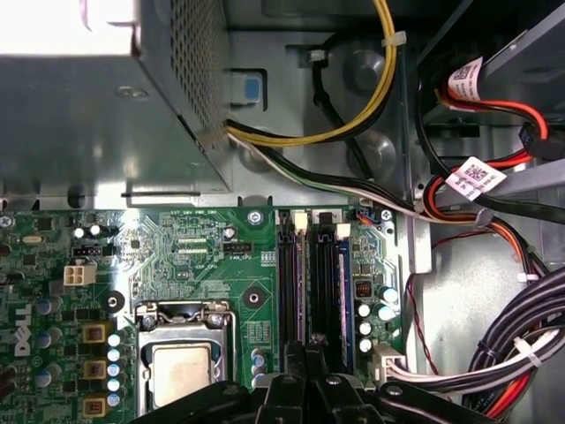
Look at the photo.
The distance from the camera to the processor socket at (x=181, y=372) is 7.1 inches.
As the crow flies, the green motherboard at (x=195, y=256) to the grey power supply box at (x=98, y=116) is 4.8 inches.
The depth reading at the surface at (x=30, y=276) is 7.3 inches.
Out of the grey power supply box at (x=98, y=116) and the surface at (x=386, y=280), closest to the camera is the grey power supply box at (x=98, y=116).
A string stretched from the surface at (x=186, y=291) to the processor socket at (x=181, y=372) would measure 1.6 inches.
